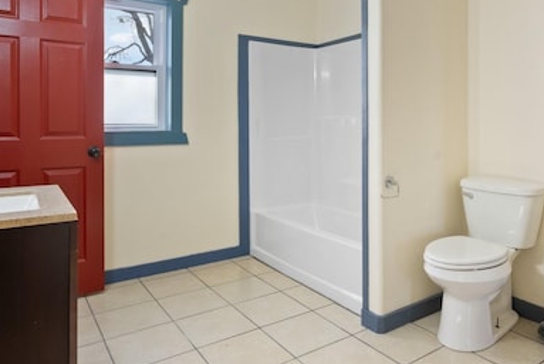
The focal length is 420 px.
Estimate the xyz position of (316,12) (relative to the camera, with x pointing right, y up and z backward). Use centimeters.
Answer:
(40, 154, -366)

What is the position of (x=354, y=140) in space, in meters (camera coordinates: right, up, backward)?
(0.67, 0.35, -3.36)

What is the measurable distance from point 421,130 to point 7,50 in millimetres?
2353

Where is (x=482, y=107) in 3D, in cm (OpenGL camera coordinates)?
(126, 44, -238)

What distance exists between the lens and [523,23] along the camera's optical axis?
6.89 feet

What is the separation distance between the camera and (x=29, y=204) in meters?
1.64

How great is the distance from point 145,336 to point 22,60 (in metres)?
1.68

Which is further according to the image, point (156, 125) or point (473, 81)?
point (156, 125)

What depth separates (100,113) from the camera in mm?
2741

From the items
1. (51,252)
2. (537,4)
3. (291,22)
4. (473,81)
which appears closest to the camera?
(51,252)

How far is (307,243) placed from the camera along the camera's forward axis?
2877mm

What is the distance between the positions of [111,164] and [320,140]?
1.71 m

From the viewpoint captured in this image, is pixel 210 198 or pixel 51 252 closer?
pixel 51 252

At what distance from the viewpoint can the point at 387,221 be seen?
7.18ft

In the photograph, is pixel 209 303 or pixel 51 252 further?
pixel 209 303

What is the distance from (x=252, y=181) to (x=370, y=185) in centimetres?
147

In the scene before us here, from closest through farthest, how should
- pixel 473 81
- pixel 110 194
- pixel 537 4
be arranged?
pixel 537 4
pixel 473 81
pixel 110 194

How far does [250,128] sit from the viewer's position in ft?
11.4

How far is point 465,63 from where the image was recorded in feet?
7.87

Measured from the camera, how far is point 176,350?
2.18 m

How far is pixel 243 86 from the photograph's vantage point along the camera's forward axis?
3.37 metres

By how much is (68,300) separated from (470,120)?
223 cm

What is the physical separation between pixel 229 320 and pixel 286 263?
2.50 ft
